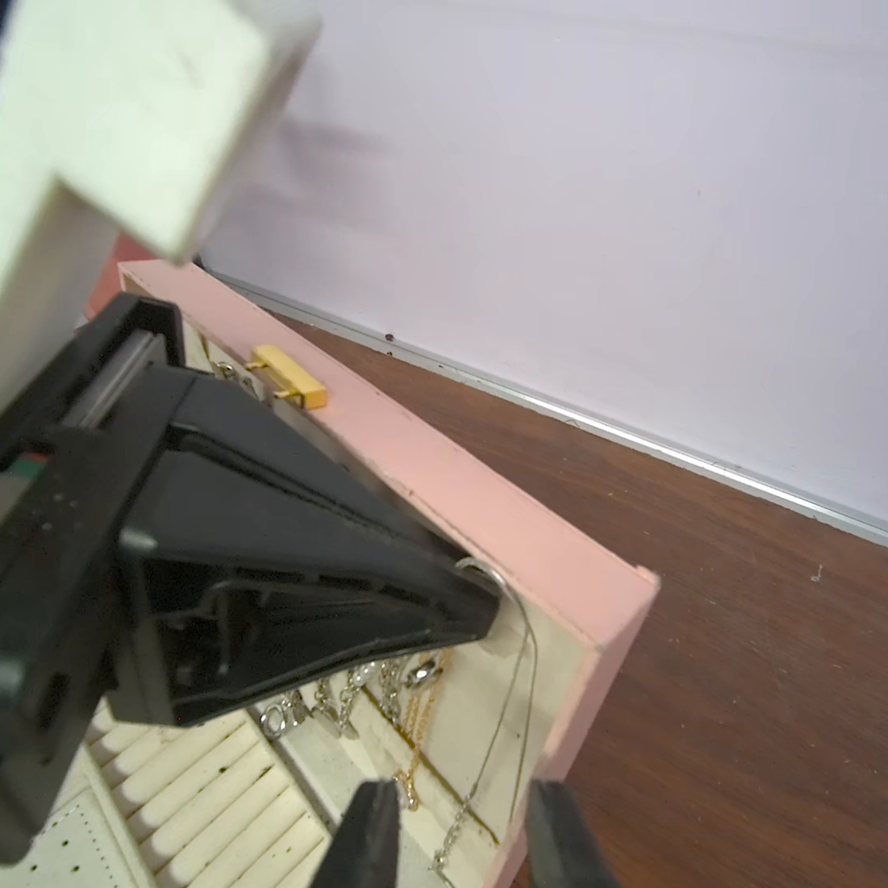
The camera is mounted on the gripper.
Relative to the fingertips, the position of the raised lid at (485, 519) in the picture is higher.
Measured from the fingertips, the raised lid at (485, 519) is 6 centimetres away.
